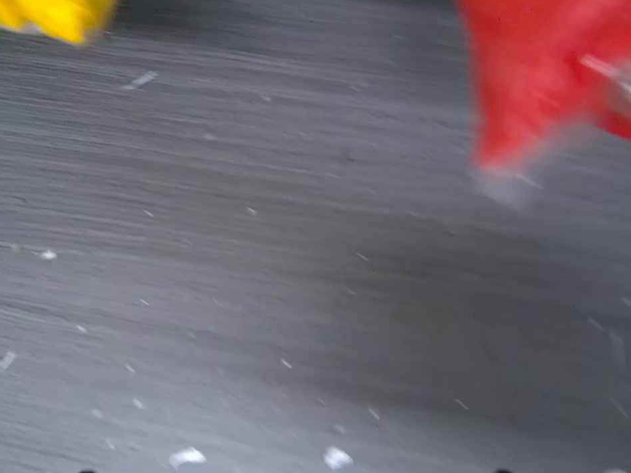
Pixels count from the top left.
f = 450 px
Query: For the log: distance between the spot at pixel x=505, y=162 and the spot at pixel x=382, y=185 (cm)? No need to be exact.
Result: 15 cm
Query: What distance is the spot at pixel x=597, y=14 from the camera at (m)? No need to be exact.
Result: 0.10 m
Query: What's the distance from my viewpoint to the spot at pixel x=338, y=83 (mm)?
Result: 284 mm
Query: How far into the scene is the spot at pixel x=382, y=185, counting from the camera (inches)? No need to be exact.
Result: 10 in
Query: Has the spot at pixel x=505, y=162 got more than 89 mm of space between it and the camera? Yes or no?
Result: yes
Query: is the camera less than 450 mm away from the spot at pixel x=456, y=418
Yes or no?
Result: yes
